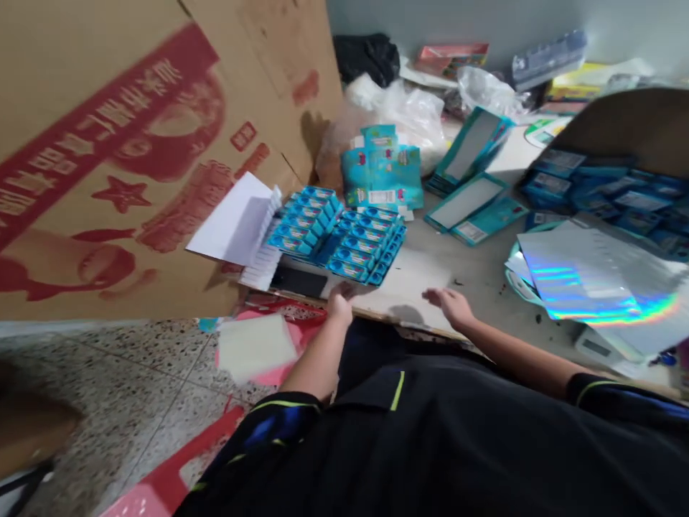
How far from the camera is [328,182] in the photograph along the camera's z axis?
748 millimetres

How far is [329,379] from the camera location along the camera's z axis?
391 mm

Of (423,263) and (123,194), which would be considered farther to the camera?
(423,263)

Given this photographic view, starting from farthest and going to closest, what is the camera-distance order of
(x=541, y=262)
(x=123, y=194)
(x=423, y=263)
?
(x=423, y=263), (x=541, y=262), (x=123, y=194)

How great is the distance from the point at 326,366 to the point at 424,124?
0.811 metres

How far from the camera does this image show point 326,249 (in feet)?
1.985

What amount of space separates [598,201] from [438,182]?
1.415ft

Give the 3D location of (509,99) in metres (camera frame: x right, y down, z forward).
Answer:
(0.524, -0.666, 0.666)

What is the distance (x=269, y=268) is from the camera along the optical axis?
0.635 m

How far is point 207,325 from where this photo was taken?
118.7 centimetres

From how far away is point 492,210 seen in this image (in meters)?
0.614

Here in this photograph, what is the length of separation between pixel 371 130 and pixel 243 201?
421mm

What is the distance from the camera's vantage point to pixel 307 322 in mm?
901

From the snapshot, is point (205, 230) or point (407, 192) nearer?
point (205, 230)

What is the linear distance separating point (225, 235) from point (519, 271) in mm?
666

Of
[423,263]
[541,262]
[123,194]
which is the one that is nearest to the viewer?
[123,194]

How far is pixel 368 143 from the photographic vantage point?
620 millimetres

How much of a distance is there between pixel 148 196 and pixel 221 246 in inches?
7.27

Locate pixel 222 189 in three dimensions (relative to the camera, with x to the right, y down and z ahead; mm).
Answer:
(-241, -182, 483)

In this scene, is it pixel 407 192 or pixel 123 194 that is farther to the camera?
pixel 407 192

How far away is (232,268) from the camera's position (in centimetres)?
63.8

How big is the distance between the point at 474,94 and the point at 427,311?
0.882 m

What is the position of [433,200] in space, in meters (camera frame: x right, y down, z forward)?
(0.285, -0.243, 0.700)
